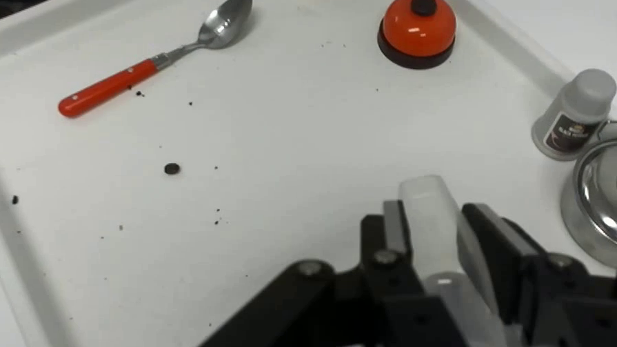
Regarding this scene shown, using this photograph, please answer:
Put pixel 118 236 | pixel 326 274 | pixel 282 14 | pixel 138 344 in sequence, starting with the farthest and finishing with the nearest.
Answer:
pixel 282 14, pixel 118 236, pixel 138 344, pixel 326 274

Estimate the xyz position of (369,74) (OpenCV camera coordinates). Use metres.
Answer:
(0.055, -0.088, 0.453)

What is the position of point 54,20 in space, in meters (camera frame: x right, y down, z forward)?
(-0.228, -0.138, 0.475)

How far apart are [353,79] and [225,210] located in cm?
16.4

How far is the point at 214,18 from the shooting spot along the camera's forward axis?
18.33 inches

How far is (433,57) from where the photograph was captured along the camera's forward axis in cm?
44.3

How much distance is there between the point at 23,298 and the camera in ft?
1.138

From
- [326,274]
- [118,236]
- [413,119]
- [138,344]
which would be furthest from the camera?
[413,119]

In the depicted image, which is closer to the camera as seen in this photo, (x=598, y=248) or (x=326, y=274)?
(x=326, y=274)

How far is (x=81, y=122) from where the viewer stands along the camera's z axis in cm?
43.6

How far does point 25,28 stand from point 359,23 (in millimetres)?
298

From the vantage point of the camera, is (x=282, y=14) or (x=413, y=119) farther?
(x=282, y=14)

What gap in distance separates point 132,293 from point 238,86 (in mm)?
193

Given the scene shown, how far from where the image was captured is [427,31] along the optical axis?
427 millimetres

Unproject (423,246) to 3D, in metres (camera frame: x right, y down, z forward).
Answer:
(0.035, 0.022, 0.149)

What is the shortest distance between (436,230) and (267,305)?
69mm

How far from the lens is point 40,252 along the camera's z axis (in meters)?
0.381

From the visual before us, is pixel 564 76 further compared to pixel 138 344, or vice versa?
pixel 564 76

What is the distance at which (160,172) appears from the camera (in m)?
0.410

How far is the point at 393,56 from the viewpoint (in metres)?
0.453

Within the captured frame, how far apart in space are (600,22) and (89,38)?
0.485 metres

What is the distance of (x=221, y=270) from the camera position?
1.209 ft

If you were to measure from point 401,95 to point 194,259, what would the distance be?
0.726 feet
